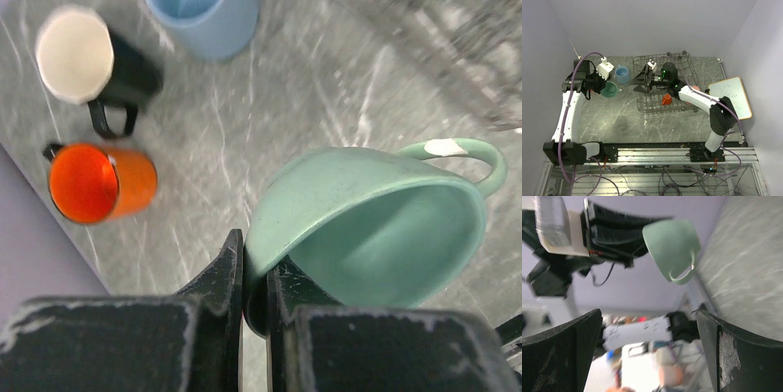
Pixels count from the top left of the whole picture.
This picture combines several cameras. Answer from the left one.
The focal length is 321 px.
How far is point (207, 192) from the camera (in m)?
0.398
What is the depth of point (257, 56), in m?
0.370
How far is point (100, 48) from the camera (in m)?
0.336
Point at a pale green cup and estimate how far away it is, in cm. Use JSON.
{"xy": [368, 220], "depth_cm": 15.6}
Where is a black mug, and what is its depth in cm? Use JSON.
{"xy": [81, 57], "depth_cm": 33.3}
